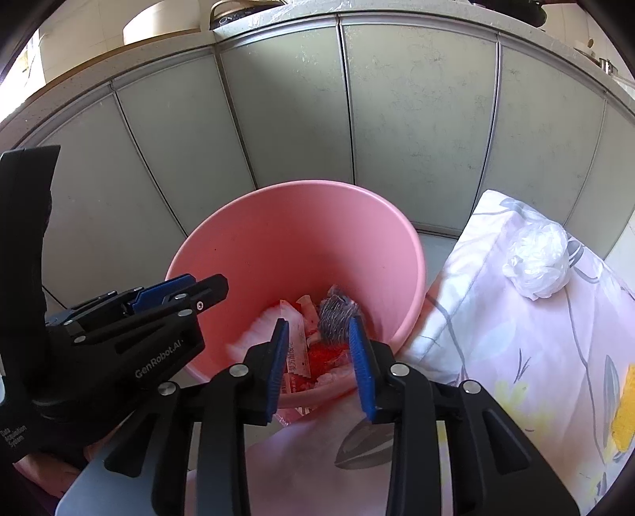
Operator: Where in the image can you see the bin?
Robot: [257, 329]
